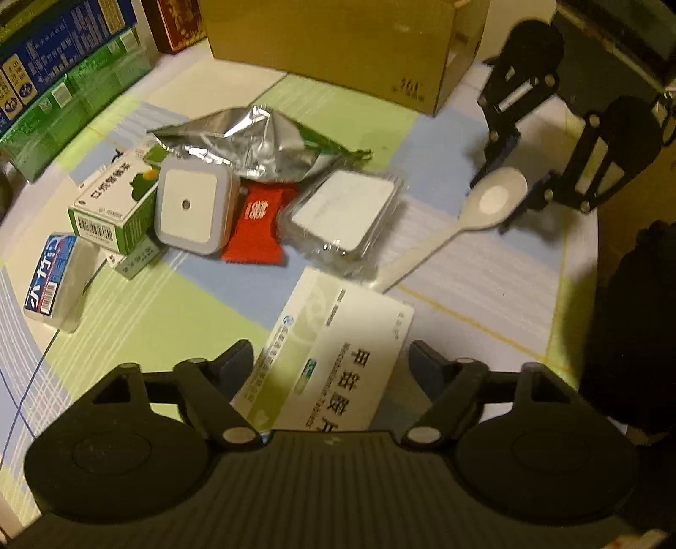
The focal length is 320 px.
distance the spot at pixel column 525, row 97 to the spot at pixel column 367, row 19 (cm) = 17
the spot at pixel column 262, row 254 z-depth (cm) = 22
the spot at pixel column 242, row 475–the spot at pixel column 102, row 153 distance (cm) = 41
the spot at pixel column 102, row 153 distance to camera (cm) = 30
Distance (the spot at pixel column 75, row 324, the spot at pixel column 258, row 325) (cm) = 17
